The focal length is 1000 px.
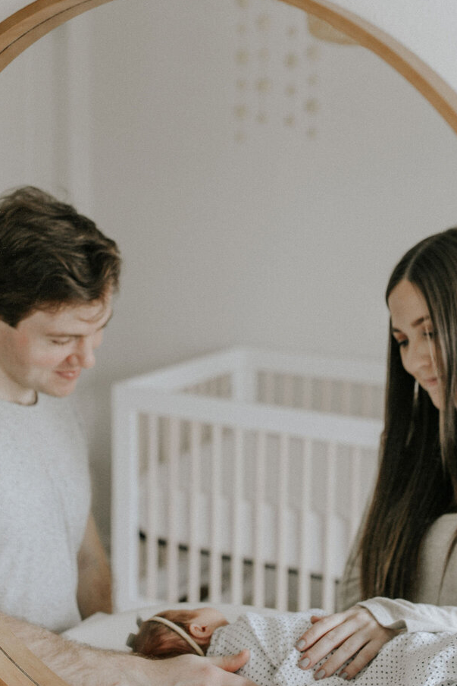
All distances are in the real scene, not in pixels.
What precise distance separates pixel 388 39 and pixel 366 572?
0.60 meters

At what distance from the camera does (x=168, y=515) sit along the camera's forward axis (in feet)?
4.47

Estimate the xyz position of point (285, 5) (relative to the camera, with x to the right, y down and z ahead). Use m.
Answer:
(0.07, -0.40, 1.17)

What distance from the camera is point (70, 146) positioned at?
4.41ft

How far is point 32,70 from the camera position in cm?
132

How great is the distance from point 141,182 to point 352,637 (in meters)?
0.62

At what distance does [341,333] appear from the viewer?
1.21m

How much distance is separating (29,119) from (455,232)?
606 millimetres

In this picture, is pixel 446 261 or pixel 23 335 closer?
pixel 446 261

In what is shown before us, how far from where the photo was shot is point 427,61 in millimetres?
1018

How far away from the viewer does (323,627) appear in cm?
121

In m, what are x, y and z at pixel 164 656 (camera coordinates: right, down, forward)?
(-0.08, 0.40, 1.32)

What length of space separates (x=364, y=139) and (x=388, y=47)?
20cm

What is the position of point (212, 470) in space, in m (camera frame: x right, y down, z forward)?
(-0.02, 0.17, 1.32)

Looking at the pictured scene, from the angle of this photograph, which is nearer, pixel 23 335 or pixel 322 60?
pixel 322 60

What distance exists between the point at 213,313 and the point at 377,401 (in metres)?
0.26

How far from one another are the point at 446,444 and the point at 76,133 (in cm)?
64

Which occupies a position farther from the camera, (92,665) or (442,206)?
(92,665)

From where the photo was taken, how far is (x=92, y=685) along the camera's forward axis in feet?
4.46

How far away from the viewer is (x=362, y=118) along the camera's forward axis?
118cm

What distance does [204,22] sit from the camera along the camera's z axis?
1228mm
